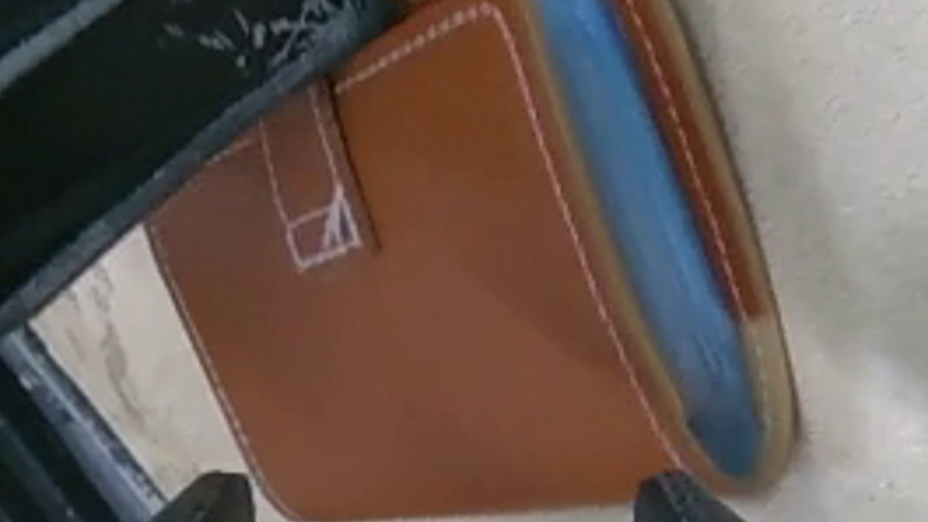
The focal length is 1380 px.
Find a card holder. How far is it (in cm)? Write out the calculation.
Location: (397, 271)
Endpoints: (377, 41), (566, 505)
Apparent size = √((566 - 377)² + (505 - 41)²) = 501 px
Real size ≈ 6.7 cm
Depth = focal length · real size / apparent size = 1380 · 6.7 / 501 = 18.5 cm
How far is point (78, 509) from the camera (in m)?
0.351
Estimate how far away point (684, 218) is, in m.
0.169
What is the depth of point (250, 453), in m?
0.239
